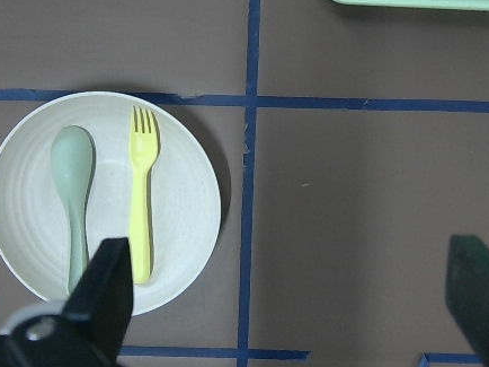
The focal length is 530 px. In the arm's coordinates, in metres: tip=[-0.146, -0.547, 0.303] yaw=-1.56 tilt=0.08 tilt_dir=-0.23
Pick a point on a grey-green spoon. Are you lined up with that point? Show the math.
Grey-green spoon: pixel (72, 149)
Going straight down, the gripper lands at: (264, 122)
Offset right in the picture ≈ -0.166 m
Offset up in the picture ≈ -0.019 m
Picture right, in the arm's axes = (cos(yaw), sin(yaw)) = (cos(-1.56), sin(-1.56)) = (0.011, -1.000)
Picture up, in the arm's axes = (-sin(yaw), cos(yaw)) = (1.000, 0.011)
Move = offset right · picture right + offset up · picture up = -0.166 · (0.011, -1.000) + (-0.019) · (1.000, 0.011) = (-0.021, 0.166) m
New position = tip + move = (-0.146, -0.547) + (-0.021, 0.166) = (-0.167, -0.381) m
Length of the move = √((-0.021)² + 0.166²) = 0.167 m
Lined up (within 0.02 m)? 0.167 ≥ 0.02, so no
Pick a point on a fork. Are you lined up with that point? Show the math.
Fork: pixel (144, 127)
Going straight down, the gripper lands at: (264, 122)
Offset right in the picture ≈ -0.104 m
Offset up in the picture ≈ -0.001 m
Picture right, in the arm's axes = (cos(yaw), sin(yaw)) = (cos(-1.56), sin(-1.56)) = (0.011, -1.000)
Picture up, in the arm's axes = (-sin(yaw), cos(yaw)) = (1.000, 0.011)
Move = offset right · picture right + offset up · picture up = -0.104 · (0.011, -1.000) + (-0.001) · (1.000, 0.011) = (-0.002, 0.104) m
New position = tip + move = (-0.146, -0.547) + (-0.002, 0.104) = (-0.148, -0.443) m
Length of the move = √((-0.002)² + 0.104²) = 0.104 m
Lined up (within 0.02 m)? 0.104 ≥ 0.02, so no
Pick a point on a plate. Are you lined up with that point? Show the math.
Plate: pixel (27, 217)
Going straight down, the gripper lands at: (264, 122)
Offset right in the picture ≈ -0.212 m
Offset up in the picture ≈ -0.081 m
Picture right, in the arm's axes = (cos(yaw), sin(yaw)) = (cos(-1.56), sin(-1.56)) = (0.011, -1.000)
Picture up, in the arm's axes = (-sin(yaw), cos(yaw)) = (1.000, 0.011)
Move = offset right · picture right + offset up · picture up = -0.212 · (0.011, -1.000) + (-0.081) · (1.000, 0.011) = (-0.083, 0.211) m
New position = tip + move = (-0.146, -0.547) + (-0.083, 0.211) = (-0.229, -0.336) m
Length of the move = √((-0.083)² + 0.211²) = 0.227 m
Lined up (within 0.02 m)? 0.227 ≥ 0.02, so no
